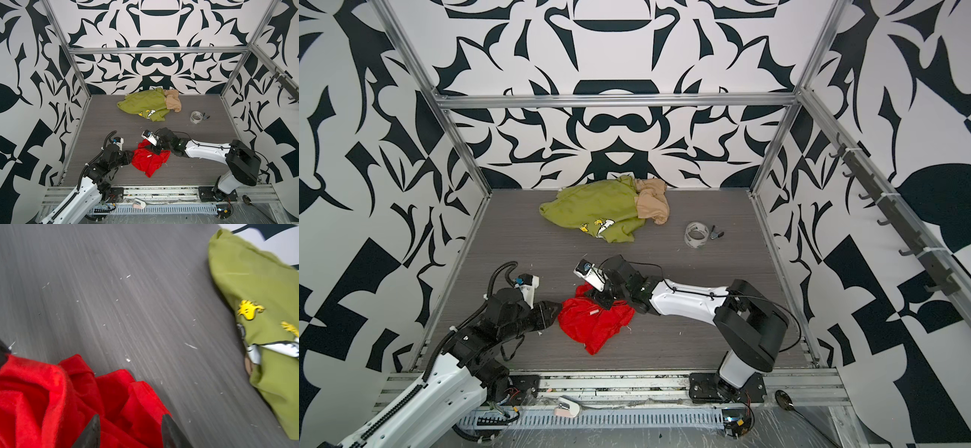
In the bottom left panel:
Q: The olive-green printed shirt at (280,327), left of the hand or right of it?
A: Right for the olive-green printed shirt at (280,327).
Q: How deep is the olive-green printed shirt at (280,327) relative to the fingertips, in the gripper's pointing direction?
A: 11.1 centimetres along the approach axis.
